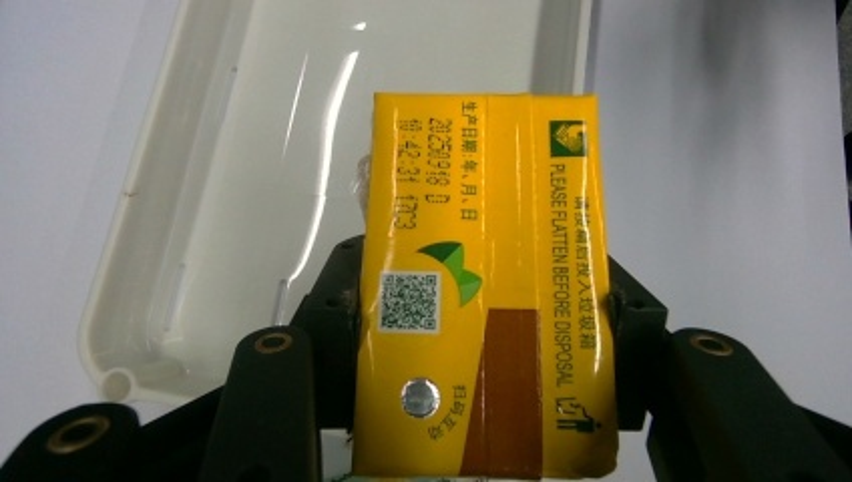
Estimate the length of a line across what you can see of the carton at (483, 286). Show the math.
True size ≈ 4.4 cm
Edges: (360, 286), (609, 286)
Size in the image = 609 - 360 = 249 px
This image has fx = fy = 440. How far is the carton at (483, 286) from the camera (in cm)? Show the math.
Depth = focal length · true size / size in the image = 440 · 4.4 / 249 = 7.8 cm
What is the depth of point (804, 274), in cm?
22.3
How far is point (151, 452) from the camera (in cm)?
6.1
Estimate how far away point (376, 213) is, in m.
0.079
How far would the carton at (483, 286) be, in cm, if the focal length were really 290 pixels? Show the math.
Depth = focal length · true size / size in the image = 290 · 4.4 / 249 = 5.1 cm
